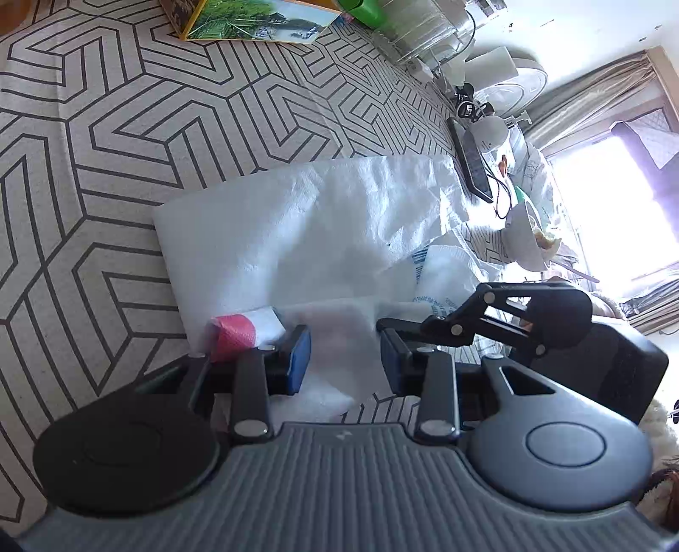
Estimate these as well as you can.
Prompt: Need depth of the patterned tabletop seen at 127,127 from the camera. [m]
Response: 0.134 m

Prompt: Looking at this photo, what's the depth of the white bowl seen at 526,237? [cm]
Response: 47.8 cm

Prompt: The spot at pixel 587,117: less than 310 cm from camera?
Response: yes

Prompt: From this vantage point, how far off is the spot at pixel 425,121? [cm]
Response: 44.6 cm

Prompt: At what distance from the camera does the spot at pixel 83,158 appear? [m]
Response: 0.113 m

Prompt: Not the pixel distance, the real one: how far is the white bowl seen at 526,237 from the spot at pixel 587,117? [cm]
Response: 257.8 cm

